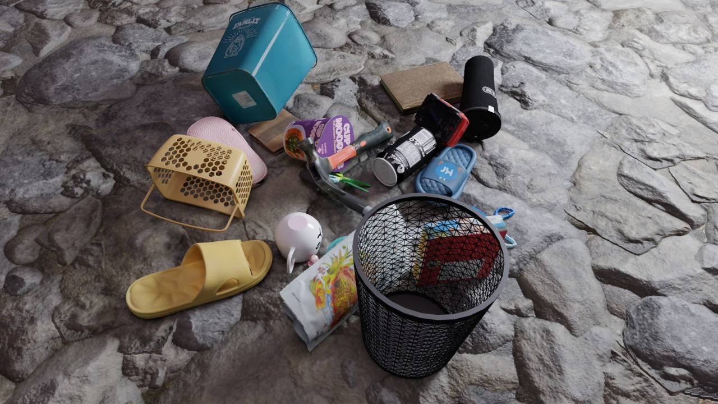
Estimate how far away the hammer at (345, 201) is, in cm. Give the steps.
Edge pixels: (303, 169), (334, 246)
Actual size across the line of sight ~ 16.9 cm
Size in the image = sqrt((334 - 303)**2 + (246 - 169)**2) = 83 px
Focal length ~ 510 px
Distance = focal length * actual size / size in the image = 510 * 16.9 / 83 = 103.8 cm
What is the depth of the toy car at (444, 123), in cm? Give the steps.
Edge pixels: (419, 107), (461, 136)
Actual size across the line of sight ~ 12.1 cm
Size in the image = sqrt((461 - 419)**2 + (136 - 107)**2) = 51 px
Distance = focal length * actual size / size in the image = 510 * 12.1 / 51 = 121.0 cm
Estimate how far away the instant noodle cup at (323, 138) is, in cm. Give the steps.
Edge pixels: (283, 144), (353, 131)
Actual size across the line of sight ~ 15.5 cm
Size in the image = sqrt((353 - 283)**2 + (144 - 131)**2) = 71 px
Distance = focal length * actual size / size in the image = 510 * 15.5 / 71 = 111.3 cm
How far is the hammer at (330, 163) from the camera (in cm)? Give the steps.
Edge pixels: (299, 148), (391, 128)
Actual size across the line of sight ~ 20.4 cm
Size in the image = sqrt((391 - 299)**2 + (148 - 128)**2) = 94 px
Distance = focal length * actual size / size in the image = 510 * 20.4 / 94 = 110.7 cm
